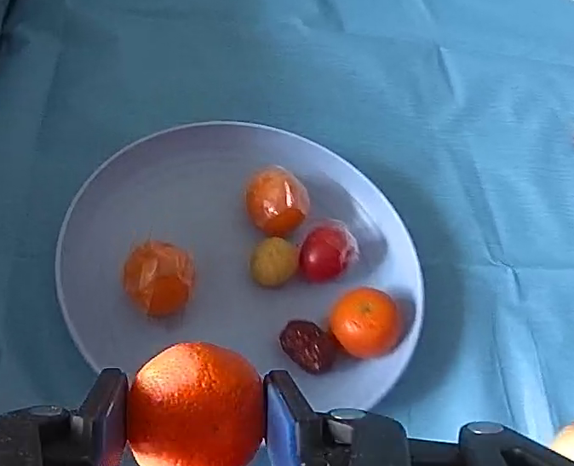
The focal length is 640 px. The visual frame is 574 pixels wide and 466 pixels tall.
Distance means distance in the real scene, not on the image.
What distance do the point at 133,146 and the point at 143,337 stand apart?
11.6cm

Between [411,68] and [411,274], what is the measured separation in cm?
21.2

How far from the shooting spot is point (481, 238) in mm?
415

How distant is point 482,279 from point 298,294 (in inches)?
5.00

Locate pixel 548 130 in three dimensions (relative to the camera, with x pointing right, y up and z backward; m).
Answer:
(0.220, 0.084, -0.494)

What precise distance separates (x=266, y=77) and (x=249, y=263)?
0.544ft

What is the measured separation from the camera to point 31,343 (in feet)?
0.975

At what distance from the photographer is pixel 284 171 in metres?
0.369

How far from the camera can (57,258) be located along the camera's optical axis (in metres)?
0.308

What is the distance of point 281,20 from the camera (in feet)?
1.626

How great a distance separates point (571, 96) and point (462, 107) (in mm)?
128

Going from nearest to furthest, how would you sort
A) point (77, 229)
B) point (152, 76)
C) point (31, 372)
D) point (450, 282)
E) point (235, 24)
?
1. point (31, 372)
2. point (77, 229)
3. point (450, 282)
4. point (152, 76)
5. point (235, 24)

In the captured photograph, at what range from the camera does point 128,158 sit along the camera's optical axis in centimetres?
35.7

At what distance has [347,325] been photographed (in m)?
0.326

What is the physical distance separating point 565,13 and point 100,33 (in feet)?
1.554

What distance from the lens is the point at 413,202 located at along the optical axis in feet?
1.381

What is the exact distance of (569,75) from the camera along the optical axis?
54.3 cm

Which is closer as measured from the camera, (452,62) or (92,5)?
(92,5)

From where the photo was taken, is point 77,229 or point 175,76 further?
point 175,76

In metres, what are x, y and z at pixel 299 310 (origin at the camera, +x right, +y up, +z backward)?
(0.007, -0.042, -0.346)

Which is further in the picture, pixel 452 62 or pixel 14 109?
pixel 452 62

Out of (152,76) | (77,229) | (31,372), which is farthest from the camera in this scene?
(152,76)

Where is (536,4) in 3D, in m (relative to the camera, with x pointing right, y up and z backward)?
(0.266, 0.234, -0.598)
